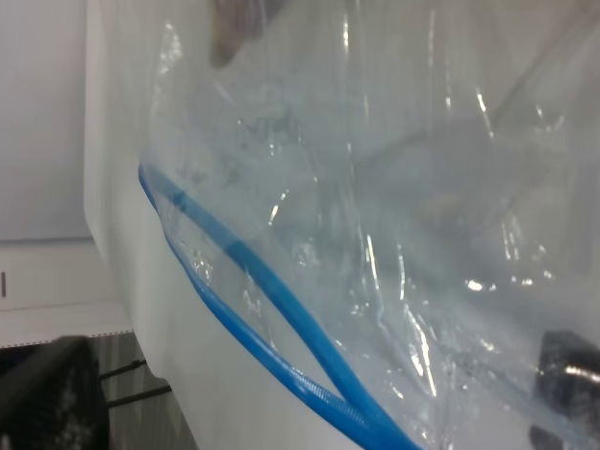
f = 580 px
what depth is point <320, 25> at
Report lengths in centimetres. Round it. About 24 cm.
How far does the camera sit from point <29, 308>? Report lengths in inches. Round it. About 55 in.
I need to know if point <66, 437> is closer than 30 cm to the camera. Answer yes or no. Yes.
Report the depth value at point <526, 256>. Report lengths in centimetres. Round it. About 16 cm.
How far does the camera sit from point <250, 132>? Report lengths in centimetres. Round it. About 31 cm.
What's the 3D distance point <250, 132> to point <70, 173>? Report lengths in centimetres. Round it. About 62 cm.
